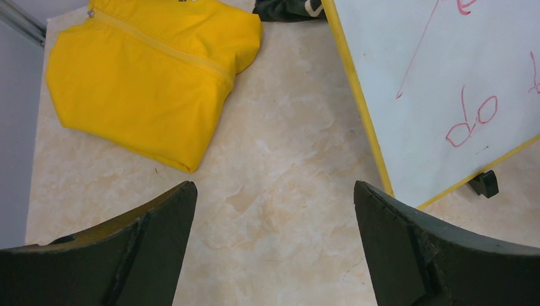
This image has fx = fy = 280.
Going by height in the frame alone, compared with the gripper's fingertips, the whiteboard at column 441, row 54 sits higher.
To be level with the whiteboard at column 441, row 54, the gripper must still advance 4.3 in.
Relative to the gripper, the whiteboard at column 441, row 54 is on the right.
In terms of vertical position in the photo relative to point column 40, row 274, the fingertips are further up.
